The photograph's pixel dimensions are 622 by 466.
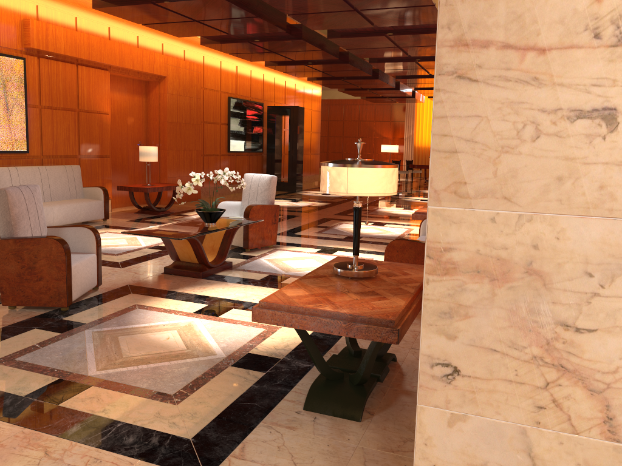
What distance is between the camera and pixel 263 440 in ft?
8.18

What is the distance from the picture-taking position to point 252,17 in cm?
821

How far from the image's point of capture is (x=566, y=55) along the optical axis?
4.51 ft

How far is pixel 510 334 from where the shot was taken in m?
1.49

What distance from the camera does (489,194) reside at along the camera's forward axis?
1476mm

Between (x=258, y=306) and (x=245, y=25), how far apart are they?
23.2 ft

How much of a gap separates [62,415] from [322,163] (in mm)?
1869

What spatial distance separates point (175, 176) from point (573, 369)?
11147 mm

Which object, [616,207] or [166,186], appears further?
[166,186]

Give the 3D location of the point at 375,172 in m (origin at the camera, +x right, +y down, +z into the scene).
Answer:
(0.35, -0.21, 2.93)

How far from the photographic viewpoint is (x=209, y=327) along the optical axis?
3994 millimetres

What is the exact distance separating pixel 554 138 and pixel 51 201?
8477 mm

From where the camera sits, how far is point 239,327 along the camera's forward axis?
4.01 m

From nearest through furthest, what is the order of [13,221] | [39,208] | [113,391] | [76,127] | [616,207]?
[616,207]
[113,391]
[13,221]
[39,208]
[76,127]

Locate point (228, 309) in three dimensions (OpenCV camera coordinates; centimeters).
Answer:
(-69, 81, 446)

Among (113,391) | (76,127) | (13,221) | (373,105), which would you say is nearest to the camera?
(113,391)

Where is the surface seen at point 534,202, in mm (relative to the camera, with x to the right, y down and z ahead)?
(598, -23, 1437)

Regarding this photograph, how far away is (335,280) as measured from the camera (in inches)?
121

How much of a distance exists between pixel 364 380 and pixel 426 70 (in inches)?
460

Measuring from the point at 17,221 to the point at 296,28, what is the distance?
6.83 meters

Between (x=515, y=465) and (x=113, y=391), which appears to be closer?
(x=515, y=465)

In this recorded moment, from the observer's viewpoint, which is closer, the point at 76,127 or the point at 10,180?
the point at 10,180

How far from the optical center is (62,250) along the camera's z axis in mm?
4188
